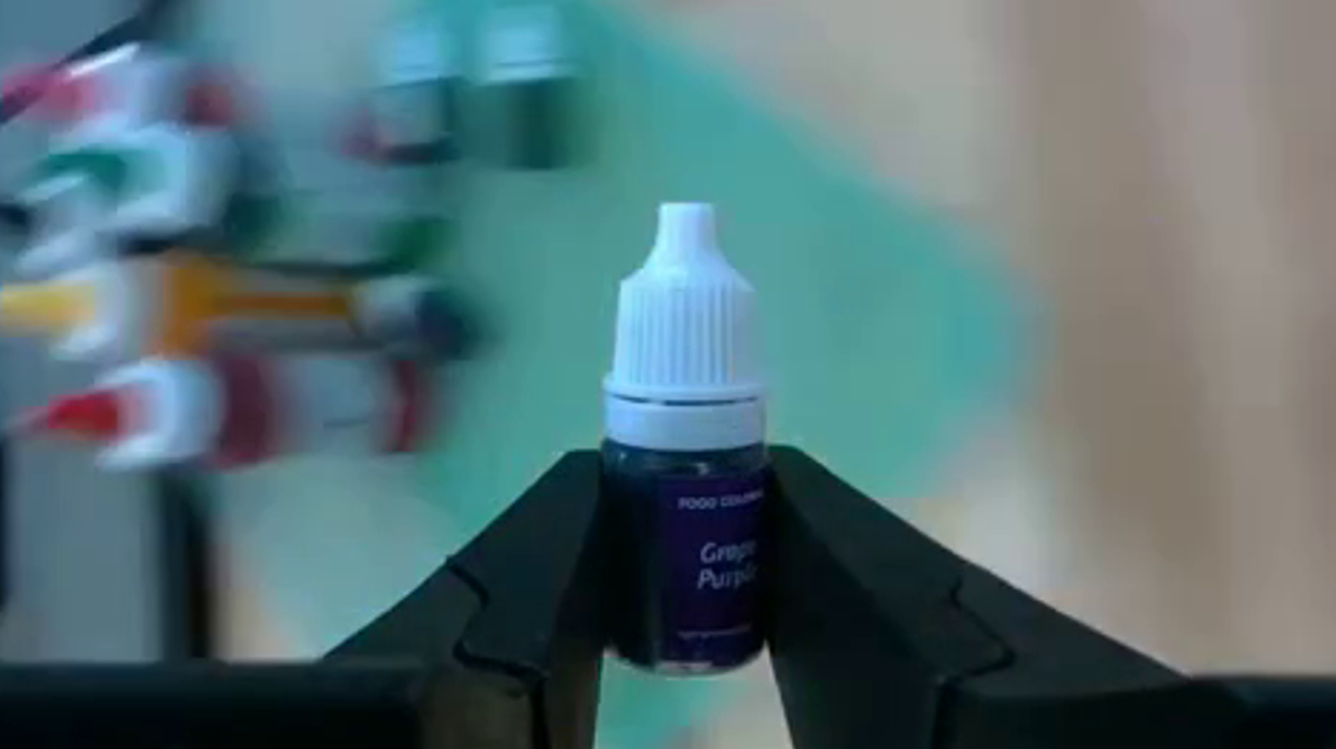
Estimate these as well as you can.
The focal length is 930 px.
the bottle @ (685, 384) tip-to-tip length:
4.9 centimeters
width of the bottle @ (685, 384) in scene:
1.6 centimeters
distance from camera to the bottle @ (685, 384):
9.3 centimeters
